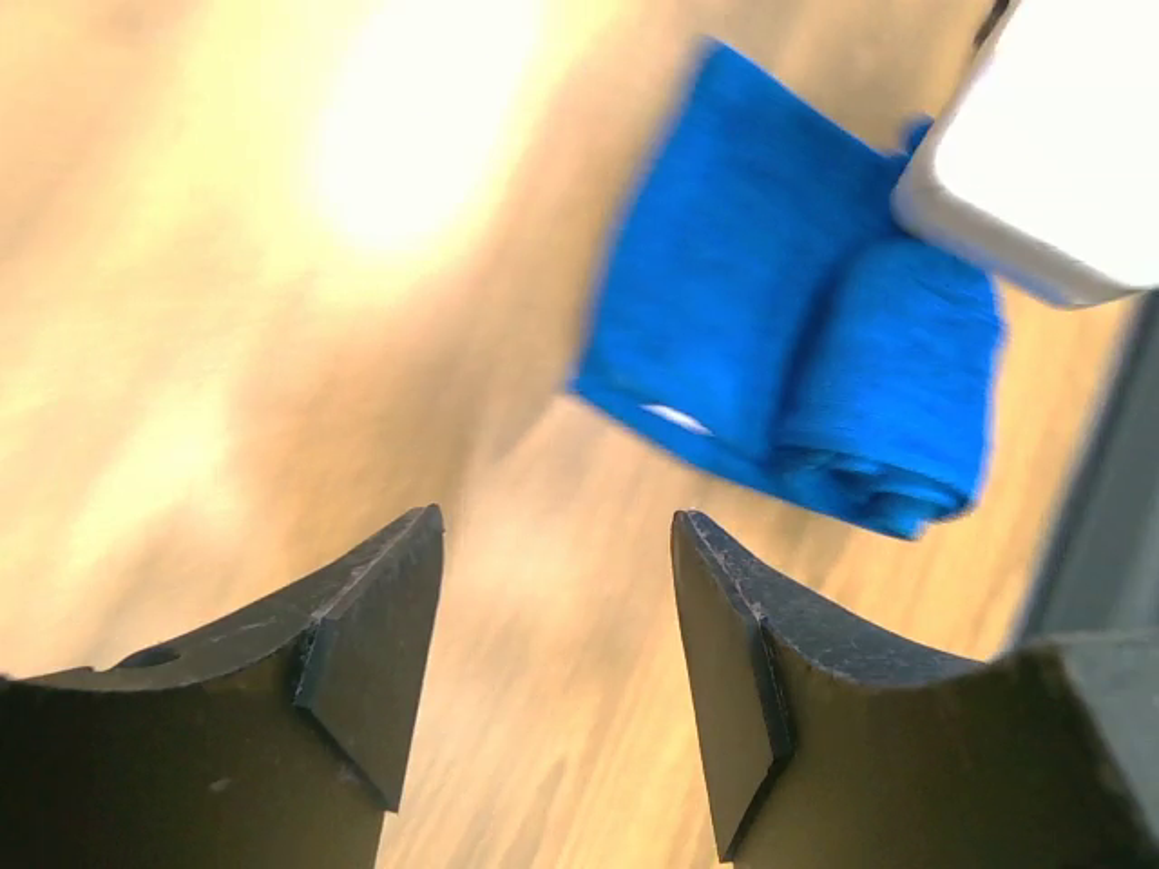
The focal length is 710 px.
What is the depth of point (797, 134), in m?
0.263
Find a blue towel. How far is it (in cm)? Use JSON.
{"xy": [799, 348], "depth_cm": 25.6}
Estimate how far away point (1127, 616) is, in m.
0.337
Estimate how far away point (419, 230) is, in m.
0.225
